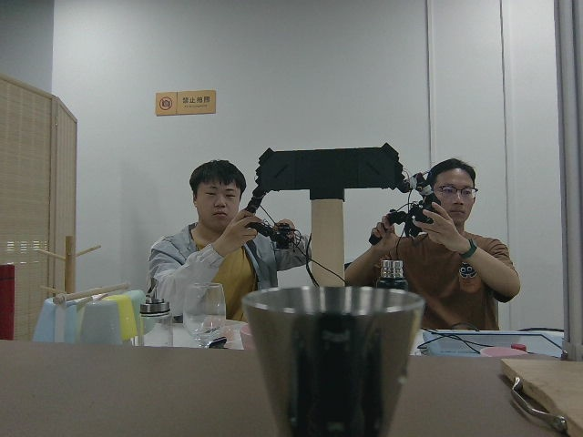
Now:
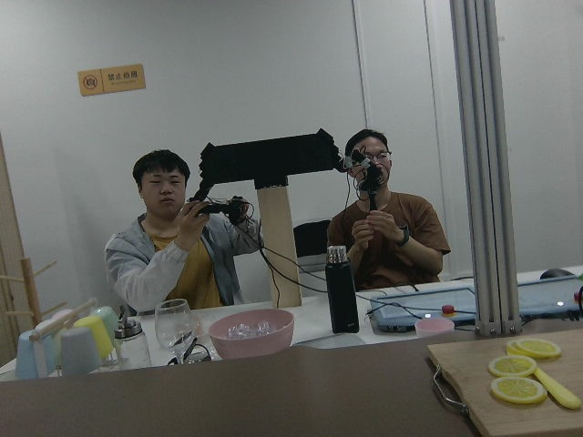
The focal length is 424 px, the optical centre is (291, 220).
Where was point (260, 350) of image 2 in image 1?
hidden
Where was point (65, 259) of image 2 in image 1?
[113, 268]
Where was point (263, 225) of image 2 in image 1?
[313, 238]
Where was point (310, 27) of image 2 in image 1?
[381, 69]
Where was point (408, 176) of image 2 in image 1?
[471, 225]
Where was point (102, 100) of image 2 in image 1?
[173, 121]
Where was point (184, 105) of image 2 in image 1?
[249, 132]
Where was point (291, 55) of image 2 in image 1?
[360, 93]
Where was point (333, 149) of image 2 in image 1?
[398, 166]
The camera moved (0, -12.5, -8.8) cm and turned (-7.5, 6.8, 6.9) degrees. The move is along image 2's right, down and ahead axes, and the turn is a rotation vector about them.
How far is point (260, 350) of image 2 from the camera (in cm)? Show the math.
Match in image 1: hidden, so can't triangulate
Depth ~ 87.7 cm
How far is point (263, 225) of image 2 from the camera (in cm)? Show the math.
Match in image 1: (313, 238)
Lens distortion: small
Without the rotation = (313, 238) rotated by (7.5, -6.8, -6.9) degrees = (261, 183)
Disparity in y = 183 - 225 = -42 px
Pixels from centre = 183 - 220 = -37 px
Depth = (focal length * move down - pixels from centre * move ahead) / disparity = (424 * (-12.5) - (-37) * (-8.8)) / (-42) = (-5300 - 325.6) / (-42) = -5625.6 / (-42) = 133.9 cm
